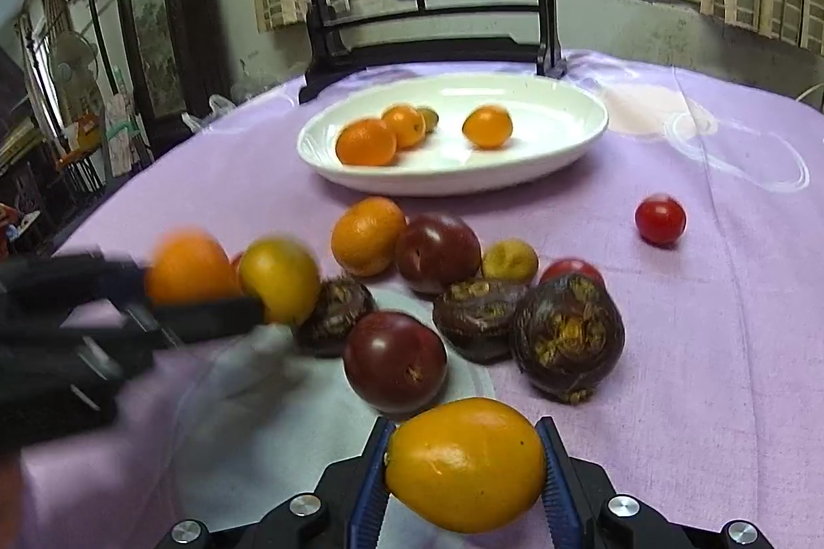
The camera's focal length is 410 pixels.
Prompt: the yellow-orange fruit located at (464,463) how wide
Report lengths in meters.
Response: 0.040 m.

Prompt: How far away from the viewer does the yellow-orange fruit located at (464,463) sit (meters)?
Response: 0.091 m.

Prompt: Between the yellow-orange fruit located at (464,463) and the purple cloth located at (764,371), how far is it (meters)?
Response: 0.151 m.

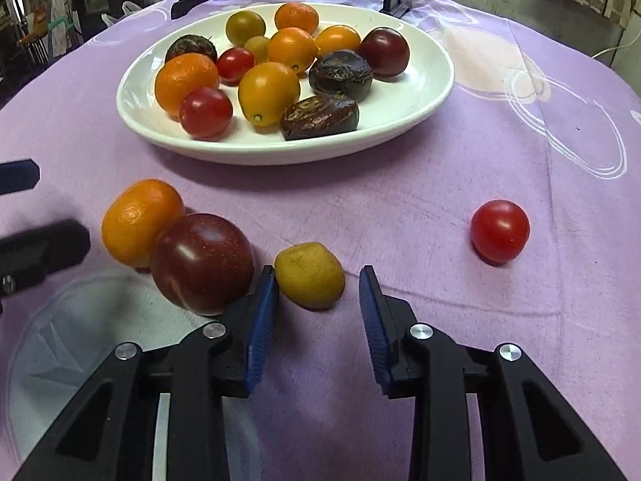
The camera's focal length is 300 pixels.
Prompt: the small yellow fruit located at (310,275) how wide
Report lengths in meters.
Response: 0.025 m.

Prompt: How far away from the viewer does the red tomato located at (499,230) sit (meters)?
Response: 0.119 m.

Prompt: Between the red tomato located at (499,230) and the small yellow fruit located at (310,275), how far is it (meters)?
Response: 0.087 m.

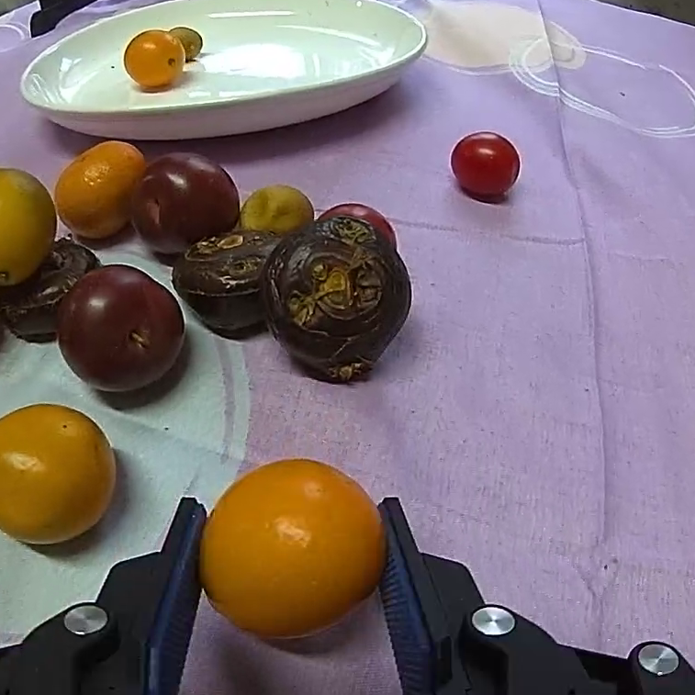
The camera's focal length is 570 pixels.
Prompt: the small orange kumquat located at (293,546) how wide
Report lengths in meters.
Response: 0.036 m.

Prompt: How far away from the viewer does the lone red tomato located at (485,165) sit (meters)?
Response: 0.221 m.

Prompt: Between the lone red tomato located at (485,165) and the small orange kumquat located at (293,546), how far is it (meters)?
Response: 0.192 m.

